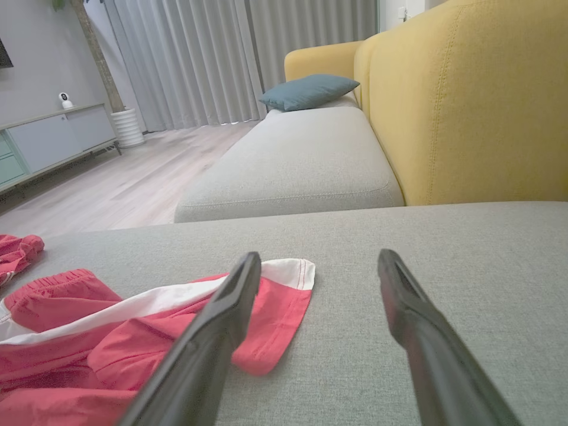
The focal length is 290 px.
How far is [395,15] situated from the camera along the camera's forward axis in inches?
88.65

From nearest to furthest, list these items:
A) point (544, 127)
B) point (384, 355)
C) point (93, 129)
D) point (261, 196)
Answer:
point (384, 355)
point (544, 127)
point (261, 196)
point (93, 129)

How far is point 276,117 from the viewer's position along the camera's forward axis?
150.1 cm

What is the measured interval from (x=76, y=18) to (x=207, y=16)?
1.289 meters

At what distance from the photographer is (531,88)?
43.4 cm

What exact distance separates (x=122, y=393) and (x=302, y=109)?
165.3 centimetres

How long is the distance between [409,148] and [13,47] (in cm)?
336.0

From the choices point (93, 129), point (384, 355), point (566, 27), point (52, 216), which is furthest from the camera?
point (93, 129)

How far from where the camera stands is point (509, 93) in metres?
0.444

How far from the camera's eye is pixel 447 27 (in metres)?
0.469

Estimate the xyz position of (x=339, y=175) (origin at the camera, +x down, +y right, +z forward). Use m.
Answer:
(-0.088, 0.132, 0.687)

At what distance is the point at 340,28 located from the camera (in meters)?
3.312

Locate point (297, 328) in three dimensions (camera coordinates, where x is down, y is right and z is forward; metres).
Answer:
(0.108, 0.013, 0.264)

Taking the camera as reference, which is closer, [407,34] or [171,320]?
[171,320]

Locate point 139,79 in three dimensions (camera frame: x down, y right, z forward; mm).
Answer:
(-1662, -1791, 3940)

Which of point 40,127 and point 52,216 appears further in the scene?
point 40,127

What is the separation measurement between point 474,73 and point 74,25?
3979 millimetres

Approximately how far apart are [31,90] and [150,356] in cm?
342.2

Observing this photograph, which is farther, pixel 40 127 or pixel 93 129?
pixel 93 129

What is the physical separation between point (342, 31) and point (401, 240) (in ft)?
11.944

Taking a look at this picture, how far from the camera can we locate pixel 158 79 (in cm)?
389.3

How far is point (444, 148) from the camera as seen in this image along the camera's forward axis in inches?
20.29

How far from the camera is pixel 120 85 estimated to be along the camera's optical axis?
3.736 meters
